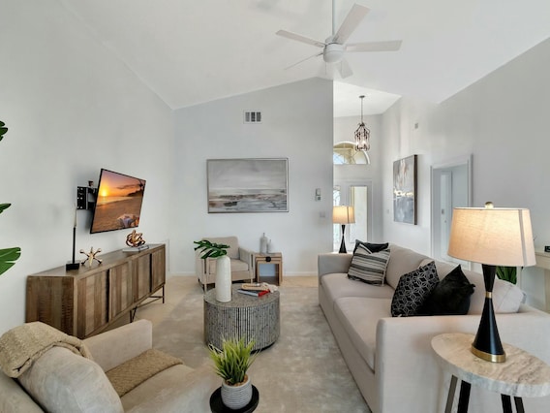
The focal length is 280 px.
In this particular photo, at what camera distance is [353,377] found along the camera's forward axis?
208 centimetres

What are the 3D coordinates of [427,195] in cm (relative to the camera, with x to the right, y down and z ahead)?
(299, -22, 558)

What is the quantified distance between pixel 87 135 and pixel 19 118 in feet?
2.67

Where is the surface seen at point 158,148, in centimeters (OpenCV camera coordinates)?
(-191, -94, 458)

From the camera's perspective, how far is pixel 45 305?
2067 mm

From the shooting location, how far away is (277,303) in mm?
2655

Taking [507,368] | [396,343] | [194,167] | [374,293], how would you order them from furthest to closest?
[194,167] > [374,293] > [396,343] > [507,368]

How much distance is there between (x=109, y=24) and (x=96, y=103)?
0.81m

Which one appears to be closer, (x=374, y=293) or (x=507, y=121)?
(x=374, y=293)

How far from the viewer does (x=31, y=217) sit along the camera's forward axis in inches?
85.1

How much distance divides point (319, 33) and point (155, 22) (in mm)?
1973

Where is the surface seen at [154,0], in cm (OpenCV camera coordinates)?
(-116, -197, 268)

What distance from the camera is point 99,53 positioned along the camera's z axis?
3.06 m

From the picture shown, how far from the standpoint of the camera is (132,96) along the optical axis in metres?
3.77

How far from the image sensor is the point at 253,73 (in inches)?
181

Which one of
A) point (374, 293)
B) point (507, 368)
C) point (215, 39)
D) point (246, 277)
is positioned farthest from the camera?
point (246, 277)

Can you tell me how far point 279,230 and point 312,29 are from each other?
127 inches

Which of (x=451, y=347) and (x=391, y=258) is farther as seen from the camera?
(x=391, y=258)

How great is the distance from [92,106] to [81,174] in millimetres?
754

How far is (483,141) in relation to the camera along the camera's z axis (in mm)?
3996

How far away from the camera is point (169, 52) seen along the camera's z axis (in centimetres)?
356

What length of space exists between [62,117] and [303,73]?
3.82 m

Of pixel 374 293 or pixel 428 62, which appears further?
pixel 428 62
